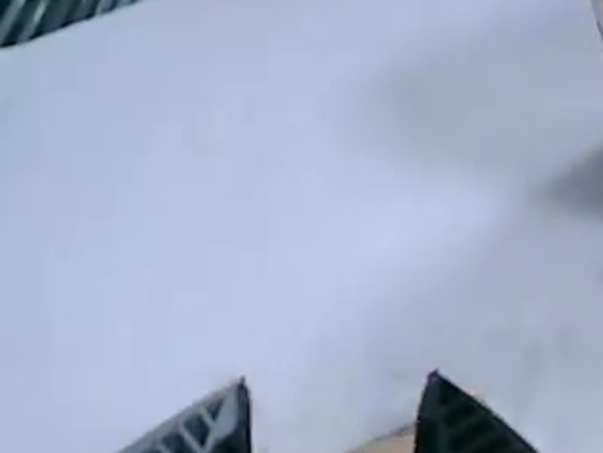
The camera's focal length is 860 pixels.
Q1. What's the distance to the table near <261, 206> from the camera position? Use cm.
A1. 38 centimeters

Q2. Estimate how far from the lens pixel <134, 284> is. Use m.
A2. 0.39 meters

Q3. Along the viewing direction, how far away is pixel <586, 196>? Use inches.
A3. 12 inches

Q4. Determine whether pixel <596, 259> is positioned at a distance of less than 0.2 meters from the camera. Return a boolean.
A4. false

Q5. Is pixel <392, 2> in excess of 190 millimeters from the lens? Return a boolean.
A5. true

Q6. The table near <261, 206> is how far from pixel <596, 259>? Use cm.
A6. 15 centimeters

